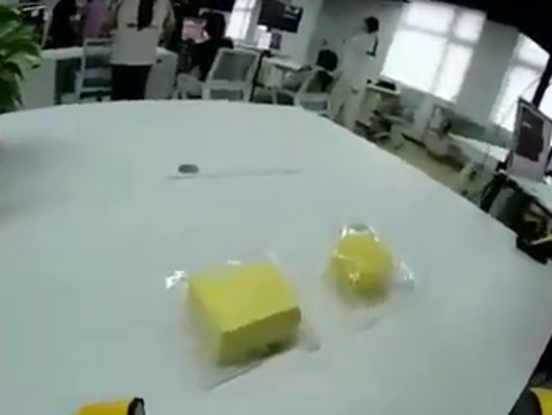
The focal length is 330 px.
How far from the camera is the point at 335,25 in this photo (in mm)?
5947

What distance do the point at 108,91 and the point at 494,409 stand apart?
10.227 feet

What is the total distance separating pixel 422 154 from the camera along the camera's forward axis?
4.654m

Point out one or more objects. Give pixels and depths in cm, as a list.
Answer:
- round block [360, 262]: 37.4 cm
- square block [244, 310]: 27.0 cm
- white table [63, 262]: 32.2 cm

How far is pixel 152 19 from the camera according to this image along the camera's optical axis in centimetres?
218.4

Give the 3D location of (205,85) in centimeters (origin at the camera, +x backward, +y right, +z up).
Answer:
(-257.0, -60.2, 100.2)

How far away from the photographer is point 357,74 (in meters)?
3.592

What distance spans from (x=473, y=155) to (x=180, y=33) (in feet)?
9.521

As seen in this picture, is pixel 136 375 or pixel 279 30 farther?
pixel 279 30

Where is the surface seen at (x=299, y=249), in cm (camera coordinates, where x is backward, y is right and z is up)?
(-44.0, 3.1, -5.6)

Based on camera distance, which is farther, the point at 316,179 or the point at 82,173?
the point at 316,179

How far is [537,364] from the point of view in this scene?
306 mm

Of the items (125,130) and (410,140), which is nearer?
(125,130)

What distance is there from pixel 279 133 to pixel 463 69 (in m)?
4.779

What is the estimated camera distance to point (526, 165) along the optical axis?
0.812 m

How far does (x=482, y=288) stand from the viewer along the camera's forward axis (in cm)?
43.7

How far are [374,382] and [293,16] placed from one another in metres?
4.031

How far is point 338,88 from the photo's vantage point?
3591 millimetres
